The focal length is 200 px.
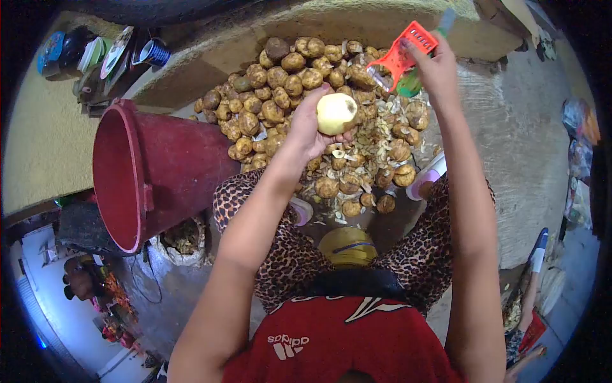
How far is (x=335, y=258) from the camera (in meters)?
0.499

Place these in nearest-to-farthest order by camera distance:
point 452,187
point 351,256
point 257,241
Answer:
point 452,187, point 257,241, point 351,256

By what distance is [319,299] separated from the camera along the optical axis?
26.1 cm

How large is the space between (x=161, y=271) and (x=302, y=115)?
1.481m

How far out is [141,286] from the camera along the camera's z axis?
1182 millimetres

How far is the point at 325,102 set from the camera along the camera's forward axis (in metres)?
0.257

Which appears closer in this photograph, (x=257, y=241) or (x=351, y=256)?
(x=257, y=241)

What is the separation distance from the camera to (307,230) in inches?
31.96

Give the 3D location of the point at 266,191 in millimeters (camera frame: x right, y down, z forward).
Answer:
(-55, 2, 281)

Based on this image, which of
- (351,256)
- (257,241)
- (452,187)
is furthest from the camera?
(351,256)

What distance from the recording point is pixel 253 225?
286mm

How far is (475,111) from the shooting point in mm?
497

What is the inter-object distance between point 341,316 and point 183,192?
1.665 feet

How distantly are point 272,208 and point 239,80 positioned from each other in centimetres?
53.6

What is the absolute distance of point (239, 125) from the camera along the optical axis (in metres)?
0.636

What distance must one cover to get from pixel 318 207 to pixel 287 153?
0.523 meters

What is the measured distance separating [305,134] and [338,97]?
2.82 inches

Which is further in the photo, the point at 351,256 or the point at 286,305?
the point at 351,256

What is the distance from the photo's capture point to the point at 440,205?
1.004 ft

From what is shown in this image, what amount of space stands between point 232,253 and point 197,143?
16.33 inches

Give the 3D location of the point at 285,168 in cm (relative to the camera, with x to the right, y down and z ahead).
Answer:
(-2.7, -3.1, 27.8)

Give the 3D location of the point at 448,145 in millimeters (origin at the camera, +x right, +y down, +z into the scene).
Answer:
(193, -61, 208)
